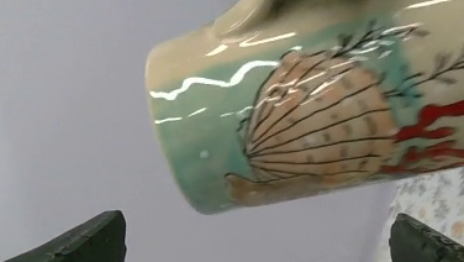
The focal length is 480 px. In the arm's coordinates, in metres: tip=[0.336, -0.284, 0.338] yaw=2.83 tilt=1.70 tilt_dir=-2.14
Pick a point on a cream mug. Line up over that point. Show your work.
Cream mug: pixel (438, 61)
Going straight down, the gripper lands: right of the picture
Gap right in the picture ≈ 0.064 m (measured in the arm's xy plane; from this camera angle, the point appears left of the landing spot)
Gap up in the picture ≈ 0.029 m
Picture right, in the arm's axes = (cos(yaw), sin(yaw)) = (cos(2.83), sin(2.83)) = (-0.952, 0.307)
Picture up, in the arm's axes = (-sin(yaw), cos(yaw)) = (-0.307, -0.952)
Move = gap right · picture right + gap up · picture up = 0.064 · (-0.952, 0.307) + 0.029 · (-0.307, -0.952) = (-0.070, -0.008) m
New position = tip + move = (0.336, -0.284) + (-0.070, -0.008) = (0.266, -0.292) m
Length of the move = √((-0.070)² + (-0.008)²) = 0.070 m
Lined up already (within 0.02 m)? 0.070 ≥ 0.02, so no
